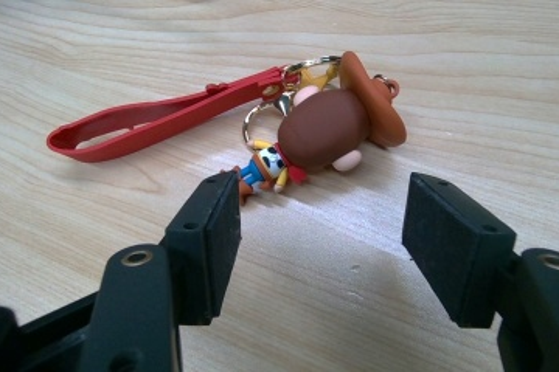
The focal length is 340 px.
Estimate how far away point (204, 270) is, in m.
0.070
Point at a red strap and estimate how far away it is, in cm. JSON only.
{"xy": [168, 117], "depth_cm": 14.7}
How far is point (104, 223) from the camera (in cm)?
13.7
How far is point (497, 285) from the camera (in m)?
0.069
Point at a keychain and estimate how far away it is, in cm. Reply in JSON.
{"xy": [334, 118], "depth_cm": 12.6}
